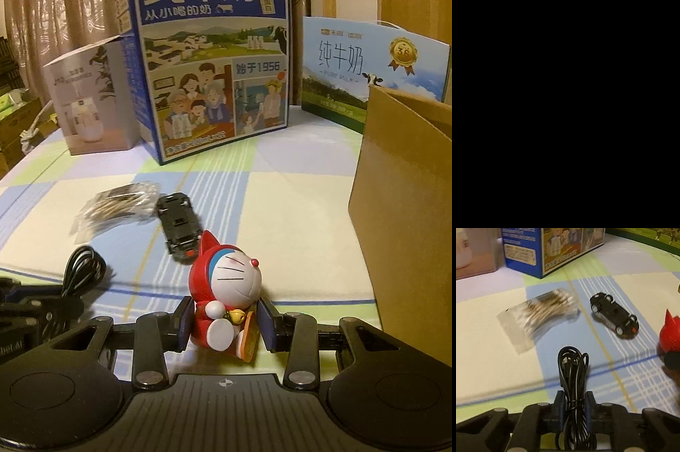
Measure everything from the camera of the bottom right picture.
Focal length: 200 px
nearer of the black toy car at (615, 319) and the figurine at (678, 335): the figurine
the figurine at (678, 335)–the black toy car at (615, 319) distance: 3 in
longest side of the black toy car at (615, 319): 3 in
